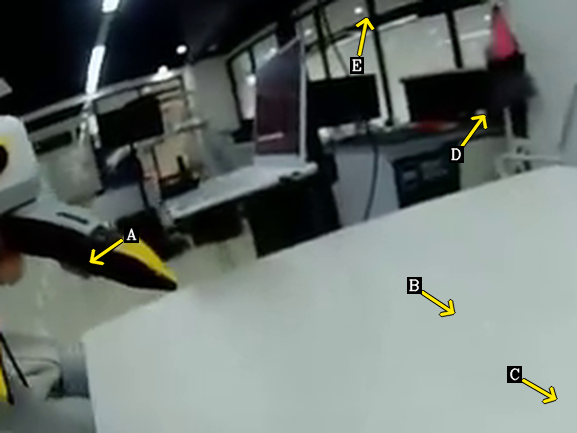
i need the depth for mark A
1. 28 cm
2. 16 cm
1
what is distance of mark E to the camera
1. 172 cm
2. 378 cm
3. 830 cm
2
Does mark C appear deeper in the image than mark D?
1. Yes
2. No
2
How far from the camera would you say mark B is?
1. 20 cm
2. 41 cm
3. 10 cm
2
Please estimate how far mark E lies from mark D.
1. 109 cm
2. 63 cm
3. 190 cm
3
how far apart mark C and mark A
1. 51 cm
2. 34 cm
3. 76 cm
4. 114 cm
2
